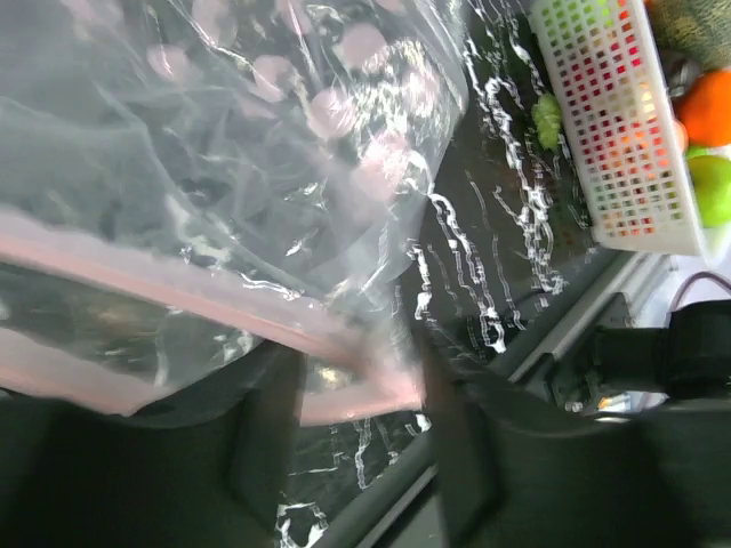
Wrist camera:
Question: Depth-wise, the point at (451, 184) or the point at (548, 24): which comes first?
Answer: the point at (451, 184)

Question: distance from camera to the point at (38, 194)? Use metres.
Answer: 0.183 m

Question: Which one is closer to the lens, the point at (229, 476) or the point at (375, 291), in this image?
Answer: the point at (229, 476)

Question: What's the range from the camera to the point at (504, 133)? Use metres.
Answer: 0.412 m

Question: depth of the point at (627, 395)
Use metres.
Answer: 0.466 m

Question: What's the as-the-crow-flies distance from the point at (229, 476) to the point at (627, 395)? Use metres.
Answer: 0.501 m

